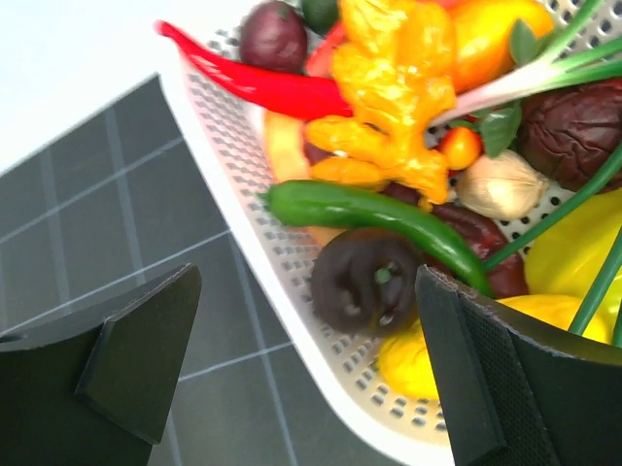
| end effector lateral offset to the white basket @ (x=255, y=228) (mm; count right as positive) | -32 |
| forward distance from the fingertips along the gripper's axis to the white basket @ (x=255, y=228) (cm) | 6.6 |
